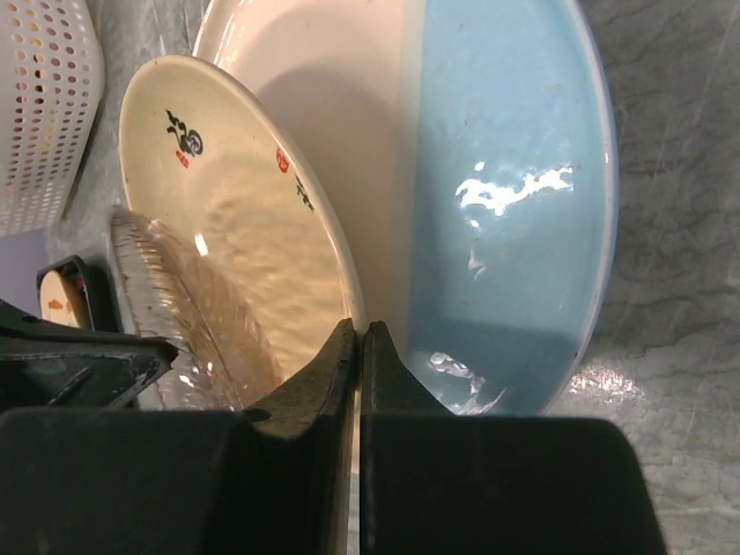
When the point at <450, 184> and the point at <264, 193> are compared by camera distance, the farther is the point at <264, 193>.
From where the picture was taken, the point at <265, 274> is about 20.3 cm away.
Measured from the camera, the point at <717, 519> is 14.2 cm away.
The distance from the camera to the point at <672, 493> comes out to 14.9 cm.
